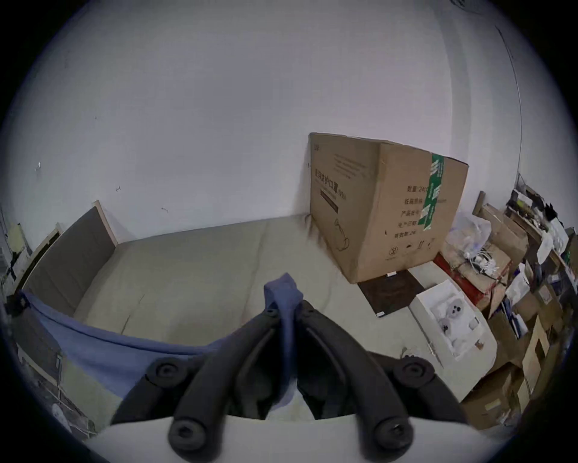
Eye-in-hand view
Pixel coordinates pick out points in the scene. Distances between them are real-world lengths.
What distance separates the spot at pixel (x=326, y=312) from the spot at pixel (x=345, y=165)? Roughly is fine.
49 centimetres

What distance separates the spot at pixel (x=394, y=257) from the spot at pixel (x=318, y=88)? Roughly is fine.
89 centimetres

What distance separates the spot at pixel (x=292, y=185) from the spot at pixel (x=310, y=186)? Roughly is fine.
11 centimetres

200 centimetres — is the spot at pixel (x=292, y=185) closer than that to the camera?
Yes

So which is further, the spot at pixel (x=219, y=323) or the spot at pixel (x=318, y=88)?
The spot at pixel (x=318, y=88)

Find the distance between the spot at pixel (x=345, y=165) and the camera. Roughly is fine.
54 centimetres

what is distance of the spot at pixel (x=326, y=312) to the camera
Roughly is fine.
50 centimetres

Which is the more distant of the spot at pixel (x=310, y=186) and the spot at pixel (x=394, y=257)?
The spot at pixel (x=310, y=186)

